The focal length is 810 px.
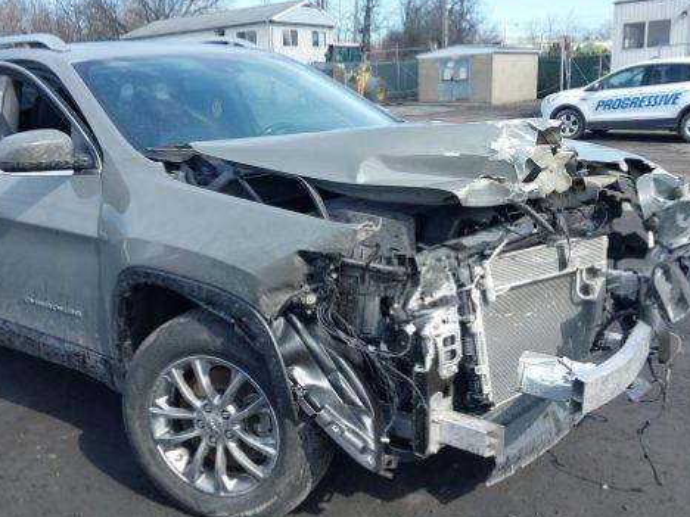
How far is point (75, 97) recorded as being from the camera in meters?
3.75

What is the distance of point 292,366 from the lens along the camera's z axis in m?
2.97

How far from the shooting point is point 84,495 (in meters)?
3.58

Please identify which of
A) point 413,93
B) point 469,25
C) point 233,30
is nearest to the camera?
point 413,93

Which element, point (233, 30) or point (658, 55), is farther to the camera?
point (233, 30)

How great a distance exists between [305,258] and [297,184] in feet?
2.11

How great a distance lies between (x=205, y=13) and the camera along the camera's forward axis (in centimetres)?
5855

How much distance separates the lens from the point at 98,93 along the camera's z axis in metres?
3.81

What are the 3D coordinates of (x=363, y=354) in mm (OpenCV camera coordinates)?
(66, 349, 2952)

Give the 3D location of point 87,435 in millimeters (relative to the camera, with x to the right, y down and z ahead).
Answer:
(-1346, 926, 4157)

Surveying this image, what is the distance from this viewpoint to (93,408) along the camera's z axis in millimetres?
4478

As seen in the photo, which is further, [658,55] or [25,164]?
[658,55]

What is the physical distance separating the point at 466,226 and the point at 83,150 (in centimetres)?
178

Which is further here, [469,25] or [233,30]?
[469,25]

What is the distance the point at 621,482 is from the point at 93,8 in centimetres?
6285

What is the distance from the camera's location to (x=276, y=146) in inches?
132

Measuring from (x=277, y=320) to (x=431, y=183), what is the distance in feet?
2.49

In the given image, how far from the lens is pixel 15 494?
3600mm

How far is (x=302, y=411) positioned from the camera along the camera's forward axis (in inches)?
119

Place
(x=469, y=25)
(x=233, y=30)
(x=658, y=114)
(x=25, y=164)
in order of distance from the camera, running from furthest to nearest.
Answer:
(x=469, y=25) > (x=233, y=30) > (x=658, y=114) > (x=25, y=164)

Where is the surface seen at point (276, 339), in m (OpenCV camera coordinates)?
(-0.25, 0.30, 2.95)

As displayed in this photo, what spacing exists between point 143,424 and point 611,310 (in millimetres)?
2141

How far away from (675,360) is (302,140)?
2.99 m
